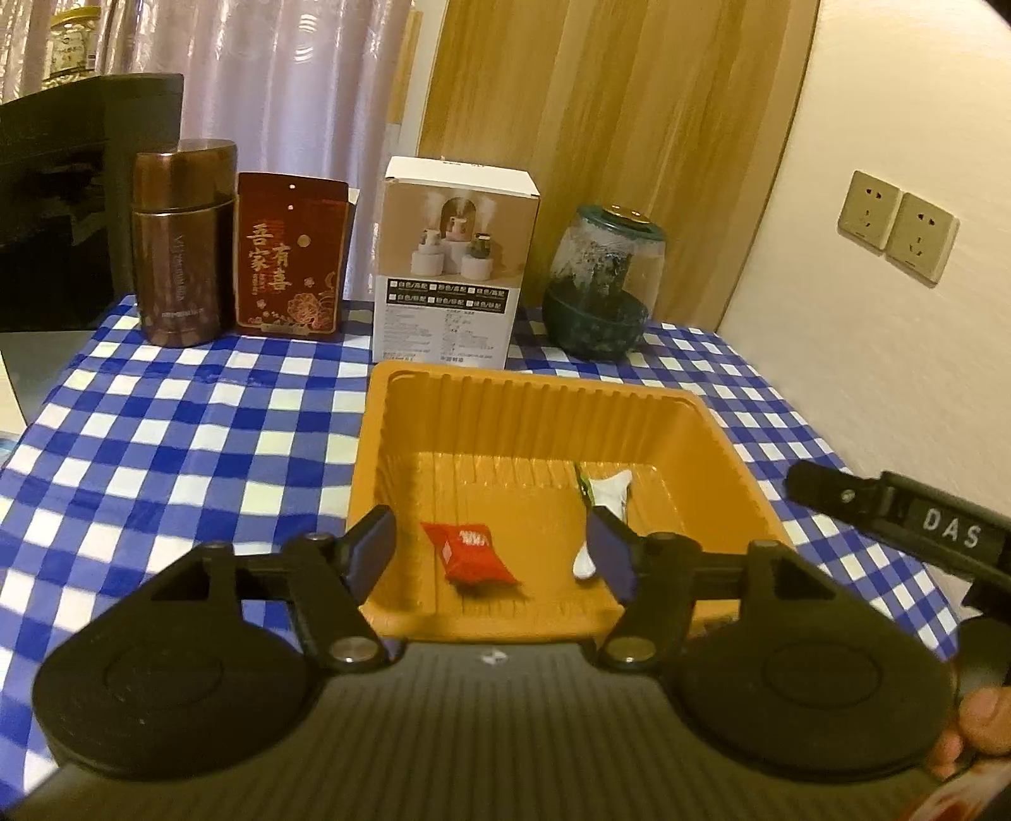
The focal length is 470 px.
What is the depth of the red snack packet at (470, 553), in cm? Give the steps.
True size: about 3.2 cm
Edges: (443, 567), (492, 544)
Apparent size = sqrt((492 - 443)^2 + (567 - 544)^2) = 54 px
Distance from the camera = focal length * true size / apparent size = 470 * 3.2 / 54 = 27.9 cm
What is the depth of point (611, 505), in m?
0.32
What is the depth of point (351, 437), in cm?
35.9
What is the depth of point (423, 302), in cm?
42.4
